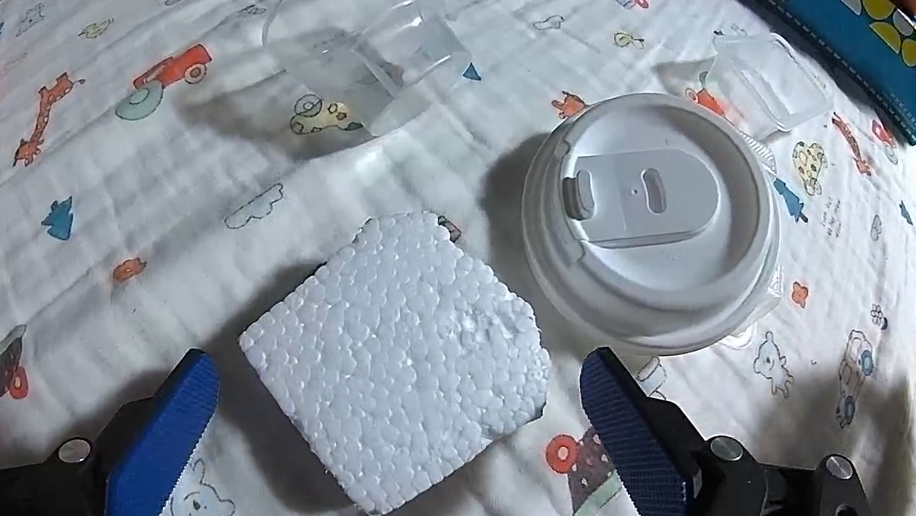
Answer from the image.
What's the white foam block's width, in cm? Answer in JSON. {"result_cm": 6.2}
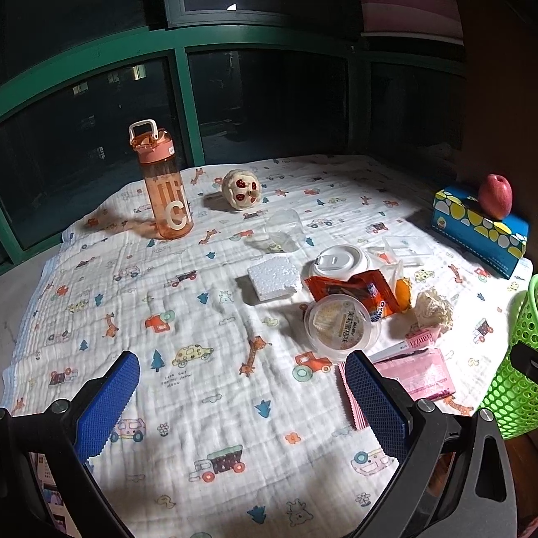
What's the small round toy's width, in cm? Answer in JSON. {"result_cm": 8.5}
